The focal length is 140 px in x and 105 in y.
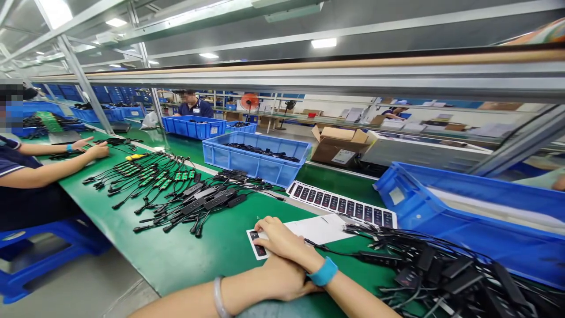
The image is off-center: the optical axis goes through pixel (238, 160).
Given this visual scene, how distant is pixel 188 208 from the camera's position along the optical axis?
0.423 m

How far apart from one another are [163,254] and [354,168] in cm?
104.4

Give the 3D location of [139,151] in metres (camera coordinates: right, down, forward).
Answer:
(-0.643, -0.073, 0.904)

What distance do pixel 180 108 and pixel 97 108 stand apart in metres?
1.045

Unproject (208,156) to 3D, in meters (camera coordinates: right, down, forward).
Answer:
(-0.161, -0.023, 0.732)

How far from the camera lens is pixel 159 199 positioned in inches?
18.99

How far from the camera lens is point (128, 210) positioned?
1.431 ft

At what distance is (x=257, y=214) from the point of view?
44.4 centimetres

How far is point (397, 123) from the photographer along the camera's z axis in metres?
3.505

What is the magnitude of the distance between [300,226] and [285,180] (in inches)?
8.89

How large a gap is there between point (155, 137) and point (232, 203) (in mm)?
1626

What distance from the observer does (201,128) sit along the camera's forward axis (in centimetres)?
110.7

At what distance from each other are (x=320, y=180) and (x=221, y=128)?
0.983m

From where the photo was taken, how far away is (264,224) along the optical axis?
14.23 inches

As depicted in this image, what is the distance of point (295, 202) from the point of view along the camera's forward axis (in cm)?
50.1

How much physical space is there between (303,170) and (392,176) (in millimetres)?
387

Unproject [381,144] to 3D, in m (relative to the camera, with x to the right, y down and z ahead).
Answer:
(0.720, -0.104, 0.703)

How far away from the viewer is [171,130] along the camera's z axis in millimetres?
1303
